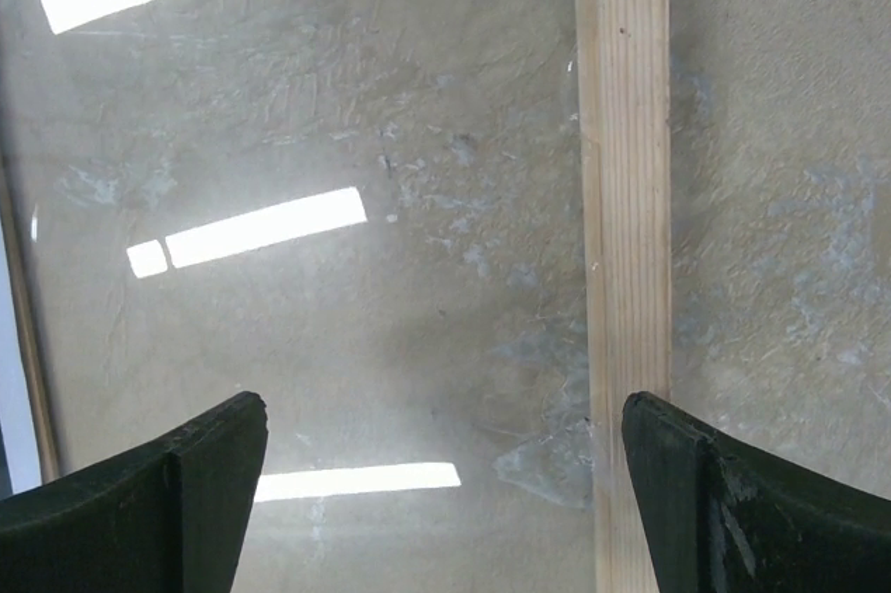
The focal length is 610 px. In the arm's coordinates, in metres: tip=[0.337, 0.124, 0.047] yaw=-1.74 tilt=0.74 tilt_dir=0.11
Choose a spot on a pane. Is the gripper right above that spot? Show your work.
Pane: pixel (292, 160)
Spot straight below the gripper: (473, 370)
Gap right in the picture ≈ -0.055 m
Gap up in the picture ≈ 0.062 m
Picture right, in the arm's axes = (cos(yaw), sin(yaw)) = (cos(-1.74), sin(-1.74)) = (-0.168, -0.986)
Picture up, in the arm's axes = (-sin(yaw), cos(yaw)) = (0.986, -0.168)
Move = gap right × picture right + gap up × picture up = -0.055 × (-0.168, -0.986) + 0.062 × (0.986, -0.168) = (0.070, 0.044) m
Target = tip + move = (0.337, 0.124) + (0.070, 0.044) = (0.407, 0.168) m
Distance to move = √(0.070² + 0.044²) = 0.083 m
Lined up (within 0.02 m)? 0.083 ≥ 0.02, so no
